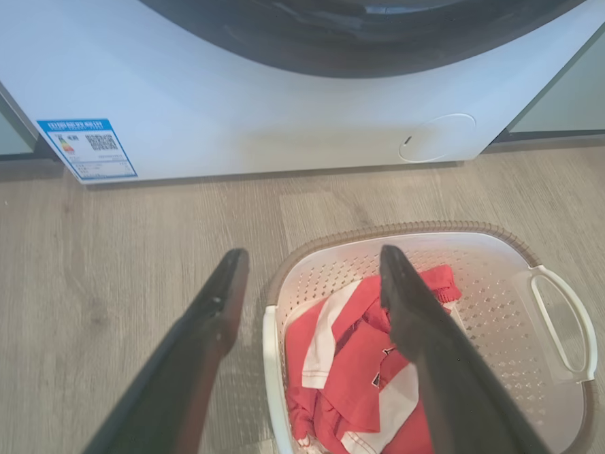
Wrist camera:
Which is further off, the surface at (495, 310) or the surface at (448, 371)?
the surface at (495, 310)
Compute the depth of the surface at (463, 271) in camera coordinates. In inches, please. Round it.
16 inches
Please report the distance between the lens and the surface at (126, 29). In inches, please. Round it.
10 inches
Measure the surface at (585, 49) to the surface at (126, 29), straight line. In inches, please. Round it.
20 inches
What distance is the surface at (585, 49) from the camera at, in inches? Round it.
15 inches
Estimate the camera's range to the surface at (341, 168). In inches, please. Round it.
21 inches
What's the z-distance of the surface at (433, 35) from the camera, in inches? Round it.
10 inches
